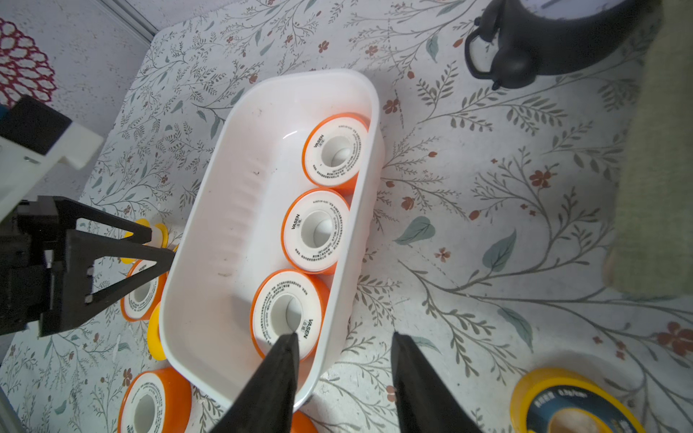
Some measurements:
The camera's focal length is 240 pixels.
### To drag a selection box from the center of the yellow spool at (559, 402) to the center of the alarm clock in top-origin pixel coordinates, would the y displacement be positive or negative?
negative

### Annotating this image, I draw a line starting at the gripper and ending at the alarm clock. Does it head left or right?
right

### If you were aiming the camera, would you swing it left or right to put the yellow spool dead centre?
right

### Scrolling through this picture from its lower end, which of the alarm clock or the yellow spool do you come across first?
the yellow spool

